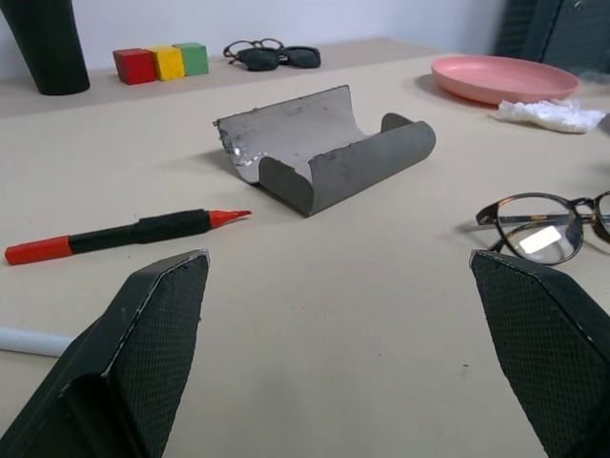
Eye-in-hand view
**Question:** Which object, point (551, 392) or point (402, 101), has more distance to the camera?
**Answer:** Point (402, 101).

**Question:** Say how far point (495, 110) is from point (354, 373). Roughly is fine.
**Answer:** 43cm.

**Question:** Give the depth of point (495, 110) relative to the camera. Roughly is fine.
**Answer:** 46cm.

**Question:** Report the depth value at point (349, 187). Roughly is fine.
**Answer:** 27cm.

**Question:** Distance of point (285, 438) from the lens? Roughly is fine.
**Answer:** 13cm.

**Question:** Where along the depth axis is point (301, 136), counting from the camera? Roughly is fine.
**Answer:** 34cm.

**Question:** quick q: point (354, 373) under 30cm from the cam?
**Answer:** Yep.

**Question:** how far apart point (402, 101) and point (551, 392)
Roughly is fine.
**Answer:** 46cm.

